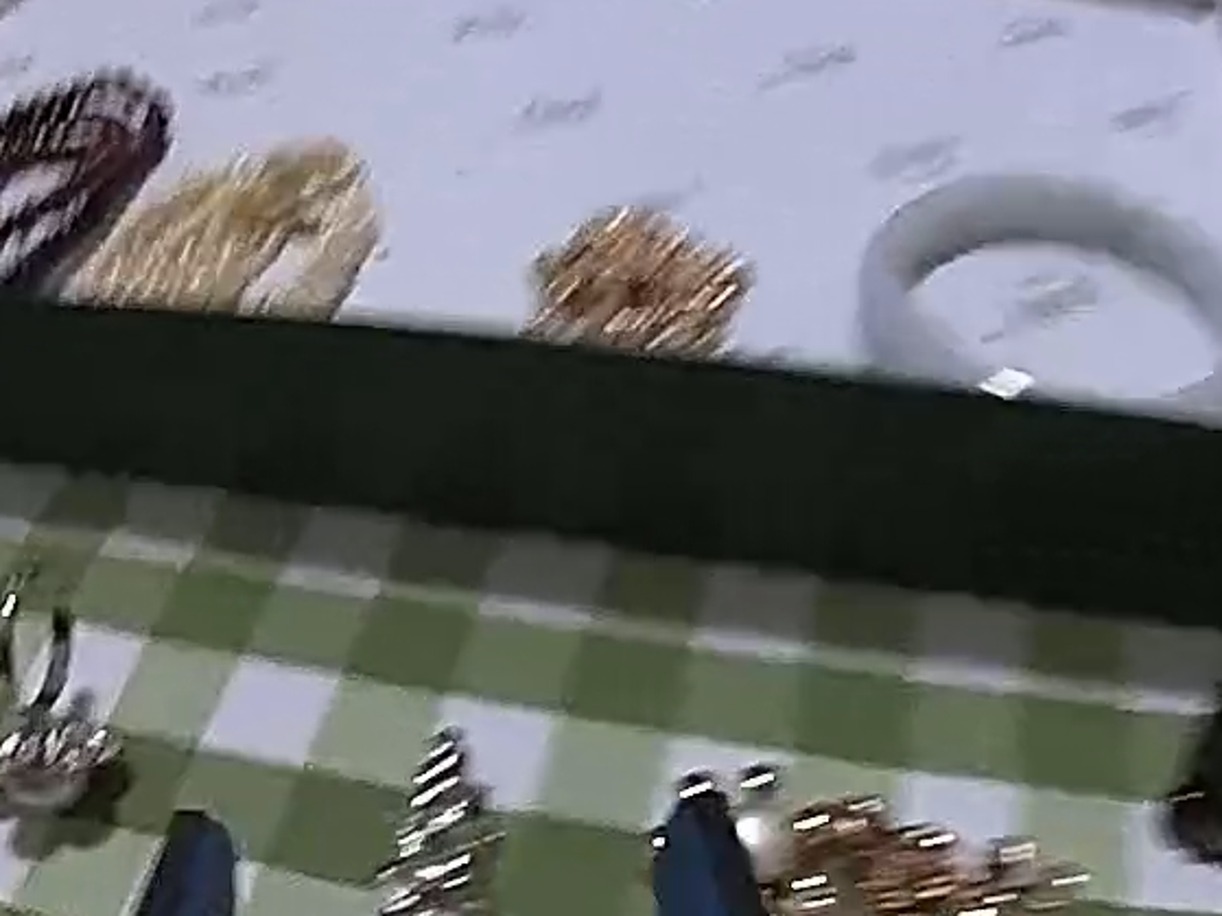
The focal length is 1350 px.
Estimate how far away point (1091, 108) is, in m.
0.253
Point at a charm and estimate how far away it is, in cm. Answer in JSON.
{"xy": [436, 886], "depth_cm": 14.6}
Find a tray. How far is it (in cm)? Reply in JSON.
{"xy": [764, 38], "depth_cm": 28.3}
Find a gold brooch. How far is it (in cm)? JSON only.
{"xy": [617, 285], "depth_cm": 21.7}
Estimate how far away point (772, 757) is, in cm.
15.8
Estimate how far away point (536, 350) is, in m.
0.160
